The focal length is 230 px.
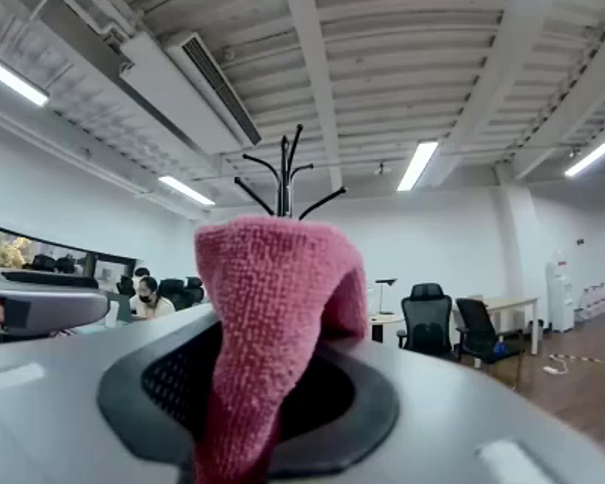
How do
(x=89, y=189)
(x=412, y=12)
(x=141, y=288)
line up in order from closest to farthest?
1. (x=412, y=12)
2. (x=141, y=288)
3. (x=89, y=189)

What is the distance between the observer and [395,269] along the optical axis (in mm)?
3577

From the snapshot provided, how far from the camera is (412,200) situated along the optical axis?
3654mm

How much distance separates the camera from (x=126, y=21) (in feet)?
2.366

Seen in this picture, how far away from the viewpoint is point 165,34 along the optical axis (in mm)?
1052

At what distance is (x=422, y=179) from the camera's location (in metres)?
3.650

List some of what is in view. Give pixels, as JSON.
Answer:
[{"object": "pink cloth", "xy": [260, 330]}]

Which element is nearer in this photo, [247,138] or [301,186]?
[247,138]

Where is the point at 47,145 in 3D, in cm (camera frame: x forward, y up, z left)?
(139.8, 92.5, 275.7)

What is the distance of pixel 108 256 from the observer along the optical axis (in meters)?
3.006

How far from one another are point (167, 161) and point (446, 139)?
406.1cm

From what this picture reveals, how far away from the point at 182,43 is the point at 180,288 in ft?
7.719

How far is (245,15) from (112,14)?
35.47 inches

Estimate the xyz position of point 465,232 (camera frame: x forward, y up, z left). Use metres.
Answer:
(3.442, 0.062, -2.592)

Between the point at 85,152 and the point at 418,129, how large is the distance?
402.6cm

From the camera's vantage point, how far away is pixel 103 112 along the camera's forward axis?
1.738m

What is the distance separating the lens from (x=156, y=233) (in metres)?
3.905
